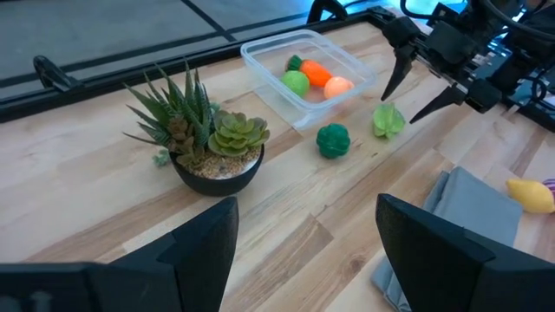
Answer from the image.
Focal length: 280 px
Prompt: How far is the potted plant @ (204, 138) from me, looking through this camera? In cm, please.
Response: 27.9

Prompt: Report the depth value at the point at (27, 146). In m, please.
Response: 0.326

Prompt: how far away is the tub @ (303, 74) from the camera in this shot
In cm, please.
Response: 45.8

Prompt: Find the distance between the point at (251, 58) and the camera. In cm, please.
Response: 41.0

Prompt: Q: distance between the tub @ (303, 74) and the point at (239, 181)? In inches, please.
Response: 9.5

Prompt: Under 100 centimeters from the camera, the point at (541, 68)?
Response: Yes

